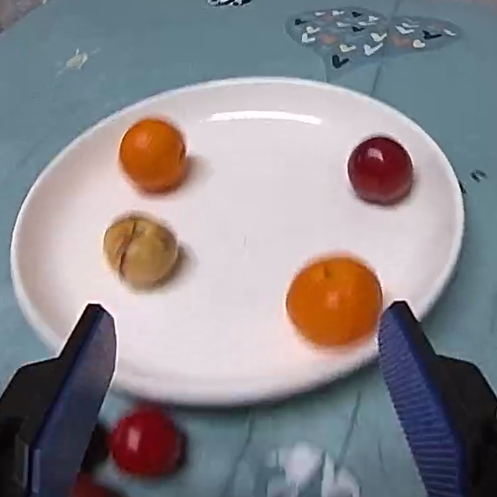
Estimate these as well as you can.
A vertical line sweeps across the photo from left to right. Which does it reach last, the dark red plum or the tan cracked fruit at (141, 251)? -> the dark red plum
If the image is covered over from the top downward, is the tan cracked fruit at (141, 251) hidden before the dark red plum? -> no
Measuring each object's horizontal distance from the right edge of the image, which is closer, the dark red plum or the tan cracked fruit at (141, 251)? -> the dark red plum
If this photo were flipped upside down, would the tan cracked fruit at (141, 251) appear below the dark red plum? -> no
